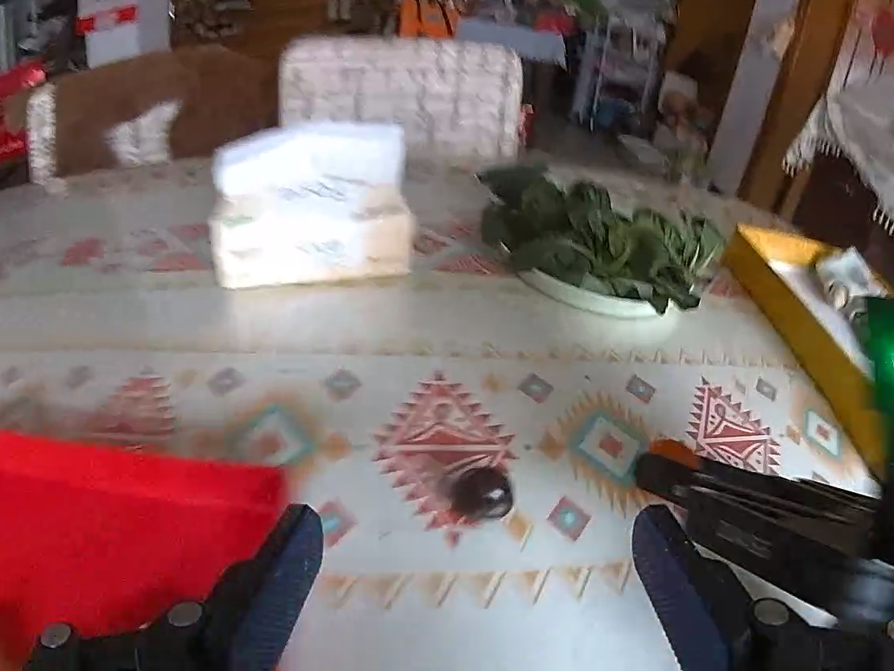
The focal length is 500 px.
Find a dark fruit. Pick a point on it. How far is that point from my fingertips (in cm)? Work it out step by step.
Where the fingertips would meet: at (478, 507), depth ≈ 13.1 cm
Dark fruit: at (483, 491), depth ≈ 21.3 cm
Forward = object depth - fingertip depth = 21.3 - 13.1 = 8.2 cm
Right of the fingertips ≈ 0.2 cm
Down from the fingertips ≈ 1.5 cm
Distance = √(forward² + right² + down²) = √(8.2² + 0.2² + 1.5²) = 8.3 cm
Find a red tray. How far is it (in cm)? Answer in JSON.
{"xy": [94, 539], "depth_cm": 17.4}
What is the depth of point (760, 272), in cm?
40.8
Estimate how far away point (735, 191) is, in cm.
252.5
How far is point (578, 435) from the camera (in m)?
0.27
